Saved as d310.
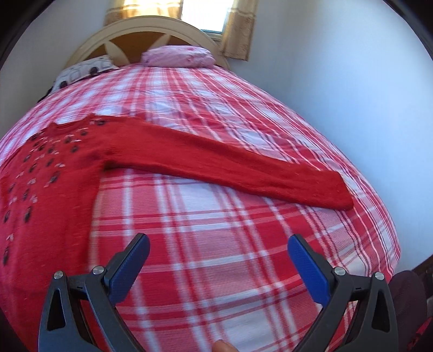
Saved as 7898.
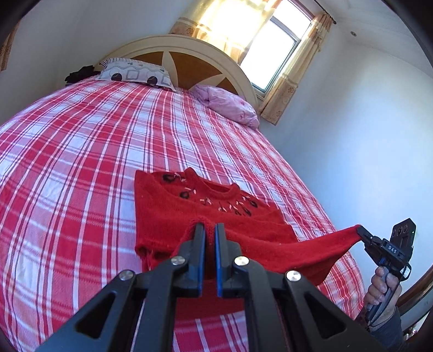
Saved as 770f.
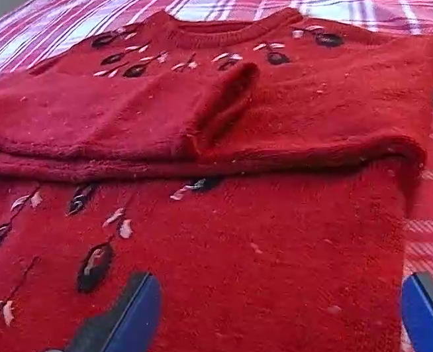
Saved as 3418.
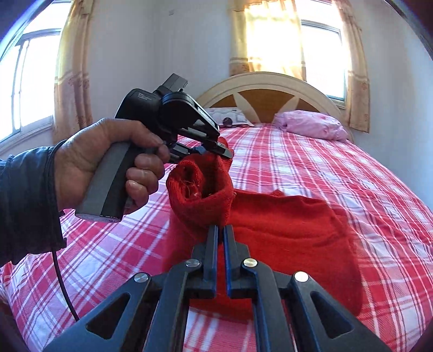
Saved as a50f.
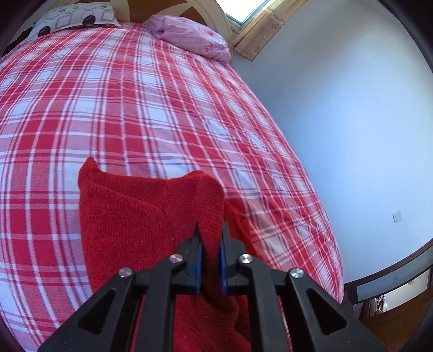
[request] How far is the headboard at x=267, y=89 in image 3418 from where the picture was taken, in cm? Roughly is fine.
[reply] 136
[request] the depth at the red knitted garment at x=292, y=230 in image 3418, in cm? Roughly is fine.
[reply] 24
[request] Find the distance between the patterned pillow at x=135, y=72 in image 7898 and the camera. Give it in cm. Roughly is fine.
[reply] 90
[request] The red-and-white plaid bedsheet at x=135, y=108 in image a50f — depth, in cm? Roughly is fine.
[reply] 29
